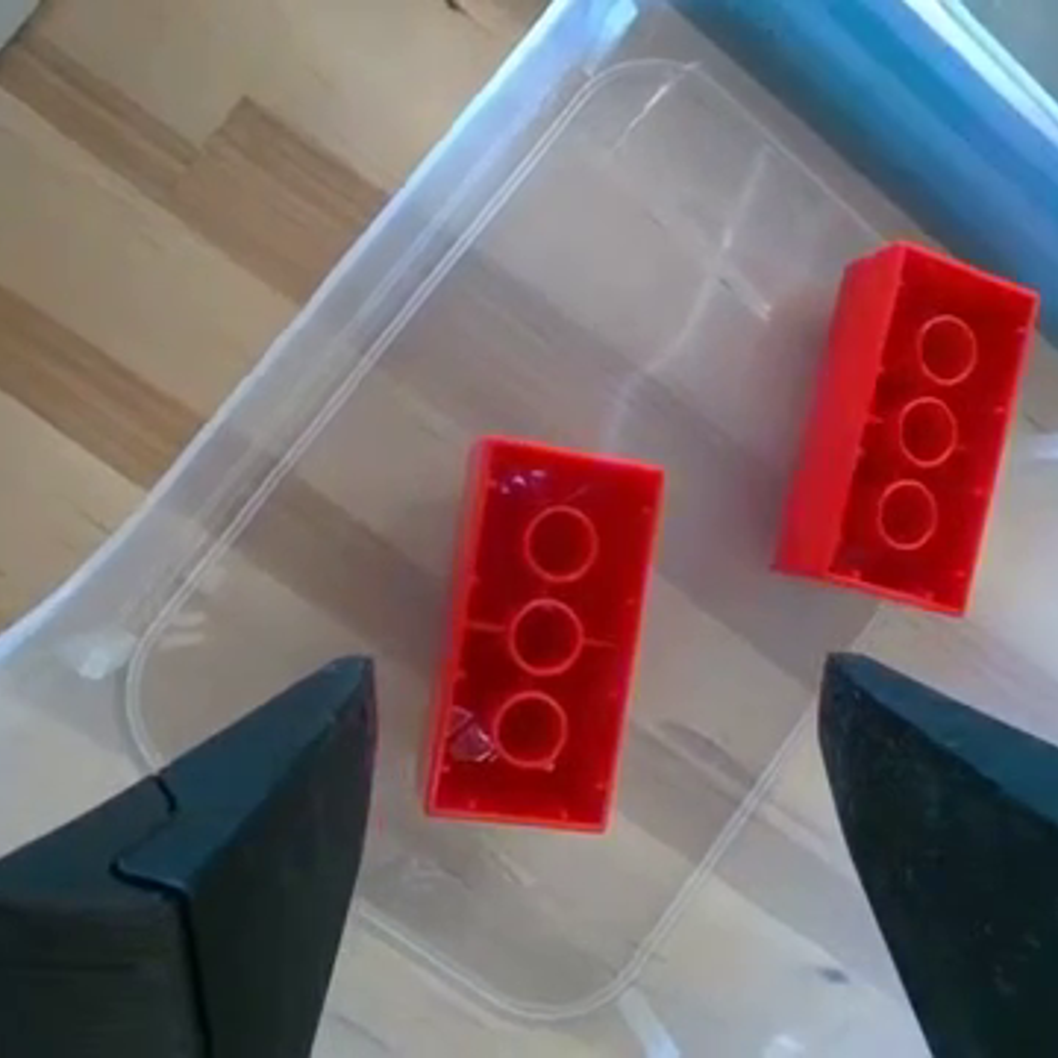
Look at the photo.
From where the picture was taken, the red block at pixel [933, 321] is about 17.8 cm away.
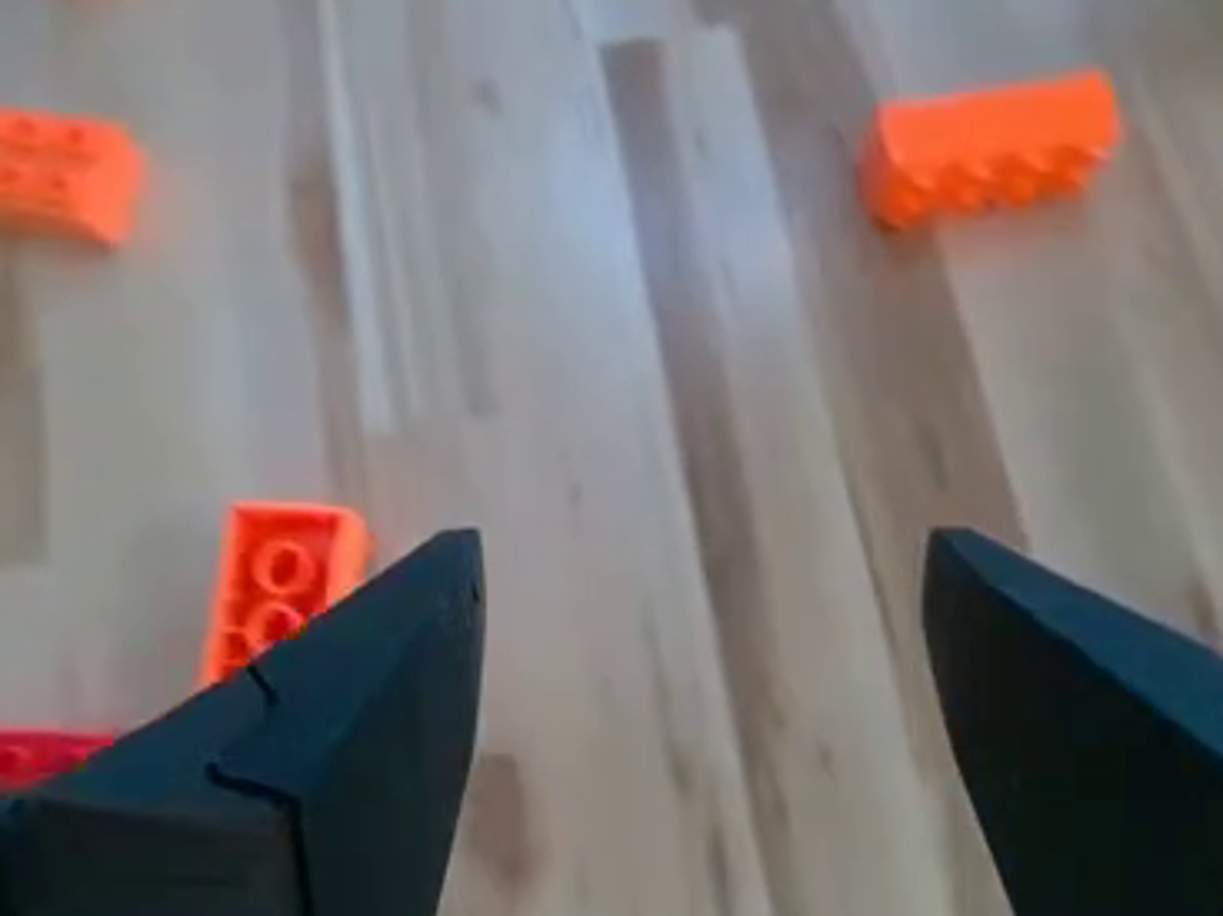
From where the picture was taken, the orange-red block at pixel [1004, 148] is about 29.5 cm away.
